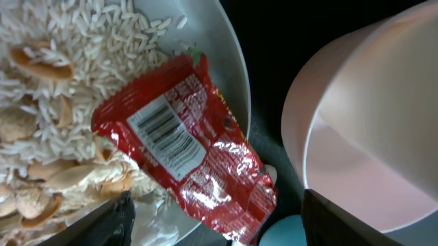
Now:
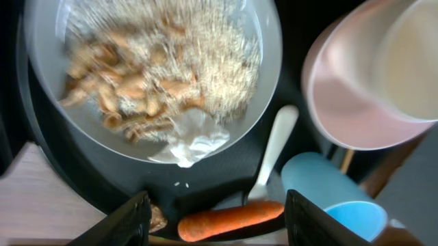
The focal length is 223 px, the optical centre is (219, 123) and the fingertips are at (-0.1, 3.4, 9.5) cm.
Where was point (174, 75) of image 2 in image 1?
[56, 154]
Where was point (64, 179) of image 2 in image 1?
out of view
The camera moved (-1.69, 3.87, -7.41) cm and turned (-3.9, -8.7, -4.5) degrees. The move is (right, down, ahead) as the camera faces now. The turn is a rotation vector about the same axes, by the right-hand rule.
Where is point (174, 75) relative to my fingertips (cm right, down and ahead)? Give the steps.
Match in image 1: (56, 154)
Lens distortion: small
With the camera's turn undone = (56, 154) rotated by (3.9, 8.7, 4.5) degrees = (103, 126)
Shift in x = 103 − 174 = -71 px
Pixels from centre = 103 − 219 = -116 px
Depth = (focal length × move right − pixels from centre × move ahead) ÷ shift = (223 × (-1.69) − (-116) × (-7.41)) ÷ (-71) = (-376.87 − 859.56) ÷ (-71) = -1236.43 ÷ (-71) = 17.4 cm
Right of the camera = (x − centre x) × depth ÷ focal length = (174 − 219) × 17.4 ÷ 223 = -3.5 cm
Down from the camera = (y − centre y) × depth ÷ focal length = (75 − 123) × 17.4 ÷ 223 = -3.7 cm
Offset = (right, down, depth) − fingertips = (-3.5, -3.7, 17.4) − (-0.1, 3.4, 9.5) = (-3.4, -7.1, 7.9) cm
Between the fingers? no
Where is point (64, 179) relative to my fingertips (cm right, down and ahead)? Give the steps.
Match in image 1: out of view, so can't triangulate
Depth ≈ 22.0 cm
Right of the camera ≈ -15.5 cm
Down from the camera ≈ 5.6 cm
Offset = (right, down, depth) − fingertips = (-15.5, 5.6, 22.0) − (-0.1, 3.4, 9.5) = (-15.4, 2.2, 12.5) cm
Between the fingers? no
